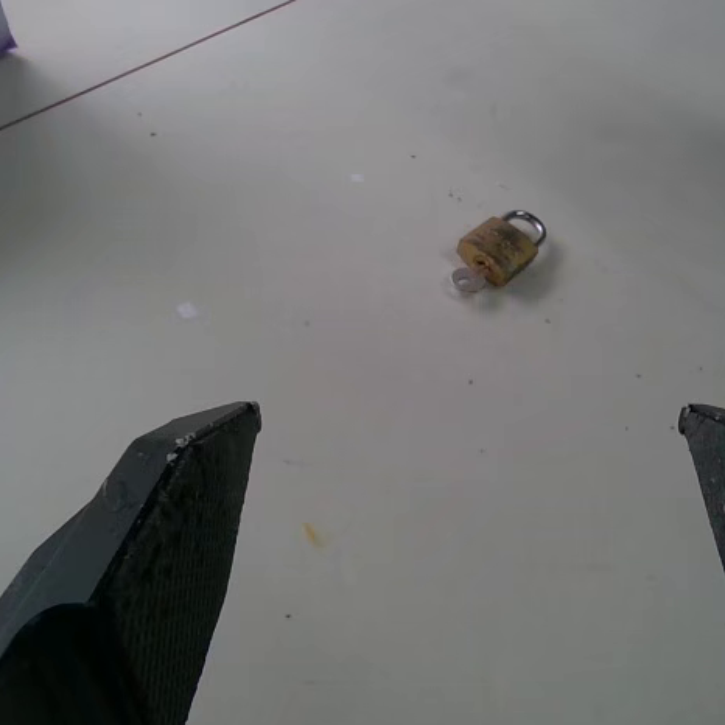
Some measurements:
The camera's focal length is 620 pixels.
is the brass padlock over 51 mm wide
No
